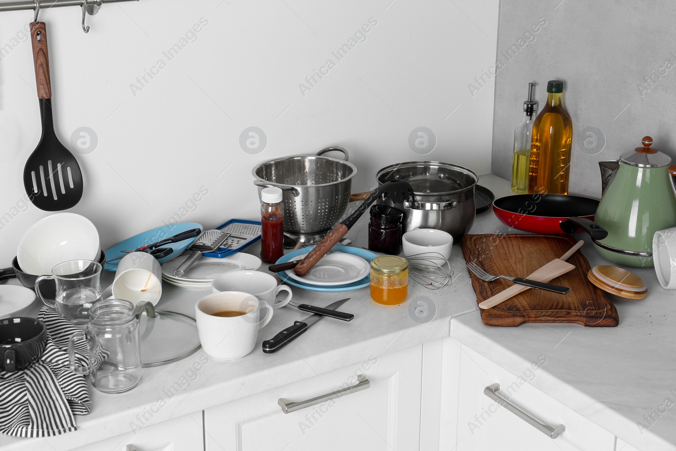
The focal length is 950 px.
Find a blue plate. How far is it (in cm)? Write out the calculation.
Pixel: (328, 289)
Edges: (277, 272), (375, 256)
Size in the image = sqrt((375 - 277)**2 + (272 - 256)**2) = 99 px
Physical size ~ 18.5 cm
Depth = focal length * physical size / size in the image = 950 * 18.5 / 99 = 177.5 cm
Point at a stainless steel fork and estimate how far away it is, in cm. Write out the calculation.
Pixel: (516, 279)
Edges: (467, 267), (570, 290)
Size in the image = sqrt((570 - 467)**2 + (290 - 267)**2) = 106 px
Physical size ~ 18.8 cm
Depth = focal length * physical size / size in the image = 950 * 18.8 / 106 = 168.5 cm
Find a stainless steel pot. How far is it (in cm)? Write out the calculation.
Pixel: (435, 195)
Edges: (382, 168), (473, 216)
Size in the image = sqrt((473 - 382)**2 + (216 - 168)**2) = 103 px
Physical size ~ 20.5 cm
Depth = focal length * physical size / size in the image = 950 * 20.5 / 103 = 189.1 cm
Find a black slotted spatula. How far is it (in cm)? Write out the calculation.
Pixel: (49, 153)
Edges: (36, 21), (56, 209)
Size in the image = sqrt((56 - 36)**2 + (209 - 21)**2) = 189 px
Physical size ~ 34.9 cm
Depth = focal length * physical size / size in the image = 950 * 34.9 / 189 = 175.4 cm
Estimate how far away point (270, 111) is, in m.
1.979
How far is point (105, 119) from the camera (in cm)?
180.2
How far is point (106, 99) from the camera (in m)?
1.794
